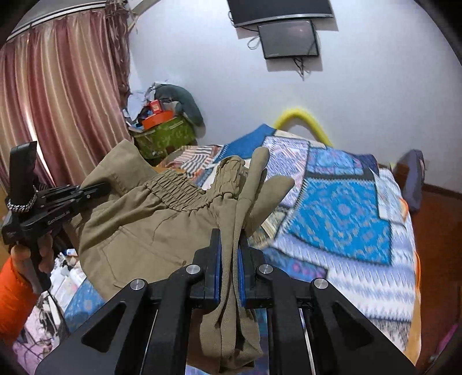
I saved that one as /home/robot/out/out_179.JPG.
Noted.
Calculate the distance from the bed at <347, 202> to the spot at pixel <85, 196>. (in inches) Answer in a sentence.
It's about 21.0 inches.
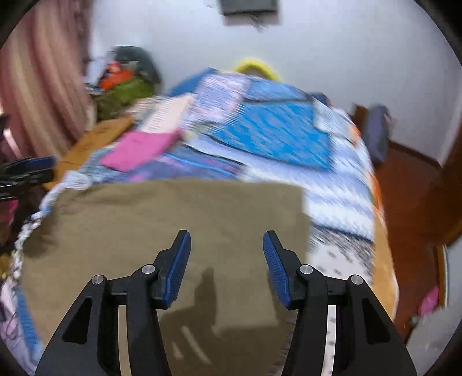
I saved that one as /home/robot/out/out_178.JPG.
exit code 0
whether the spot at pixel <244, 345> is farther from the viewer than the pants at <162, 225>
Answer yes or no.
no
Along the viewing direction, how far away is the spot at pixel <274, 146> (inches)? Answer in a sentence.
I'd estimate 13.5 inches.
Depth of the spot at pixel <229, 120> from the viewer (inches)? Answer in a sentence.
Its depth is about 18.8 inches.
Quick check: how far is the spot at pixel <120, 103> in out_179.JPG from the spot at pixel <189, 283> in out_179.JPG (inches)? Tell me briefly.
Just about 80.7 inches.
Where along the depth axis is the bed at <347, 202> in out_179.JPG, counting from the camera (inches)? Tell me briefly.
14.8 inches from the camera.
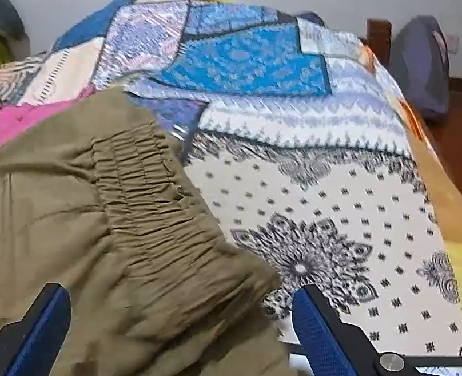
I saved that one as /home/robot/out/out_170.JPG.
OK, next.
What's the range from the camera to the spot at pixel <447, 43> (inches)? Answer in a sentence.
It's 55.0 inches away.
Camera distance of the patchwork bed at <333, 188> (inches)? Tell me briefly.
Depth: 11.8 inches.
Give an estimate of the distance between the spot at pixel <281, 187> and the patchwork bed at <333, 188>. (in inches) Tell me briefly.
Approximately 1.8 inches.
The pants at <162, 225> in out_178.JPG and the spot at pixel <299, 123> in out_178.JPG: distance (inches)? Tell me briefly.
About 14.6 inches.
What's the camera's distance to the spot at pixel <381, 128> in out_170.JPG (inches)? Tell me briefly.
Depth: 14.0 inches.
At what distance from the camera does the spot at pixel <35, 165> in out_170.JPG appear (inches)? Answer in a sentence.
I'd estimate 7.2 inches.
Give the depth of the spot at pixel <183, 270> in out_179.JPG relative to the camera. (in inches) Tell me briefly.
Estimated at 3.0 inches.
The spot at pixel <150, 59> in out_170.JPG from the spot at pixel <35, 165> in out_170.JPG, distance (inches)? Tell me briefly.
About 19.7 inches, straight-line.
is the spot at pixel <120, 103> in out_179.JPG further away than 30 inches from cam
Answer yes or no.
yes
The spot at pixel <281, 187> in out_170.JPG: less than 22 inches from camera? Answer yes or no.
yes
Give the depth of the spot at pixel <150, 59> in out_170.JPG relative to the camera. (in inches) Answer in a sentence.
The depth is 24.7 inches.
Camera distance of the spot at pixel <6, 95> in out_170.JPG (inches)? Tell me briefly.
Depth: 34.3 inches.
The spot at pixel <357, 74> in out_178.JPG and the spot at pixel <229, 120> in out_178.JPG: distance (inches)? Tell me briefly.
Roughly 48.4 inches.
